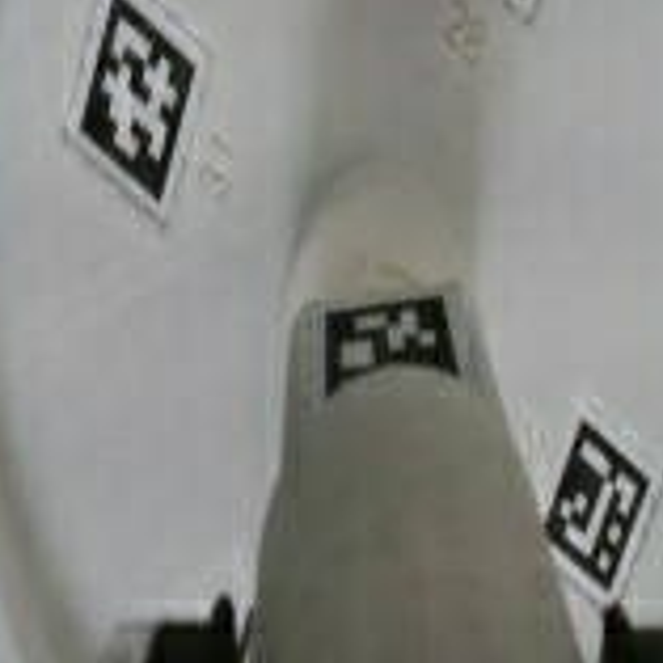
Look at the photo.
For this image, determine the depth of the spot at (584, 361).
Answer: 6 inches
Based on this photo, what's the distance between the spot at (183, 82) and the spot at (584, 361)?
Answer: 4 inches
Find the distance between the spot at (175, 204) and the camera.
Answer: 6 inches
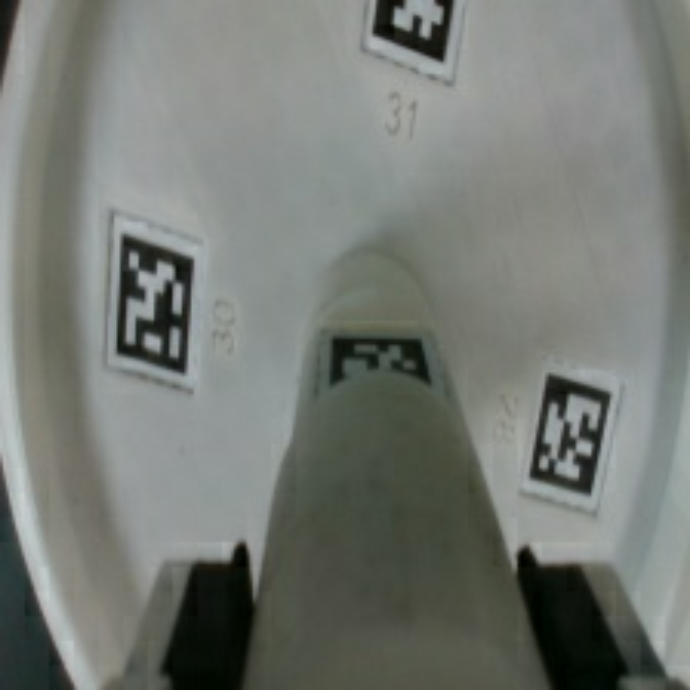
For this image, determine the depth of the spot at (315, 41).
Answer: 5 inches
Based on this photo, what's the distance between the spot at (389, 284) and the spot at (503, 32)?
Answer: 2 inches
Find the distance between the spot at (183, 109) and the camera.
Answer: 5 inches
